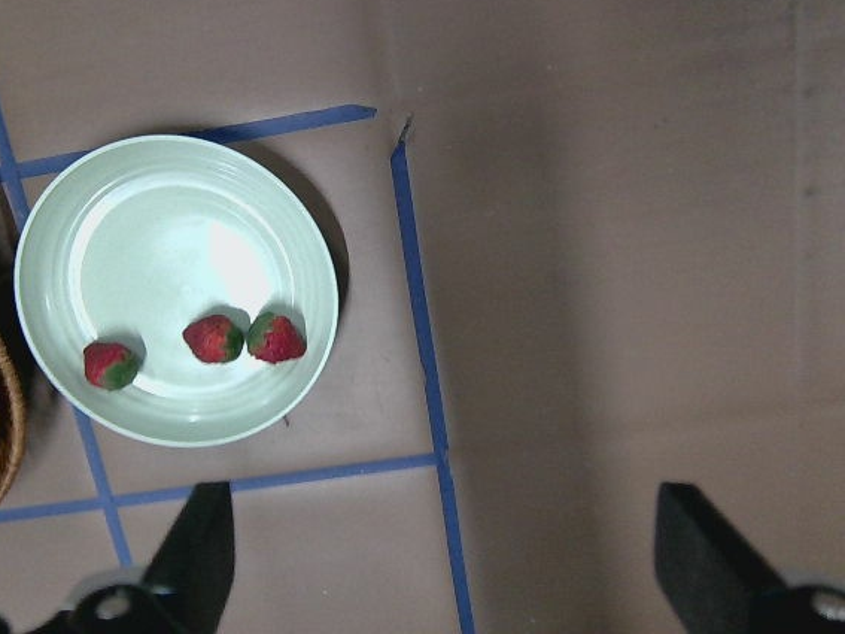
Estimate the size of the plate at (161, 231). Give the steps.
Real span ≈ 19.5 cm
Edge pixels: (15, 290), (337, 290)
Span in the image = 337 - 15 = 322 px
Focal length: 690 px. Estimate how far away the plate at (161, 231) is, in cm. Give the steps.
Distance = focal length · real span / span in the image = 690 · 19.5 / 322 = 41.8 cm
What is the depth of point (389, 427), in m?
0.462
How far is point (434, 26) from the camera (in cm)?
40.2
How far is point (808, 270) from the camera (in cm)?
43.3
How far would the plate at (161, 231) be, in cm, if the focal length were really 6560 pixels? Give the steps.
Distance = focal length · real span / span in the image = 6560 · 19.5 / 322 = 397.3 cm
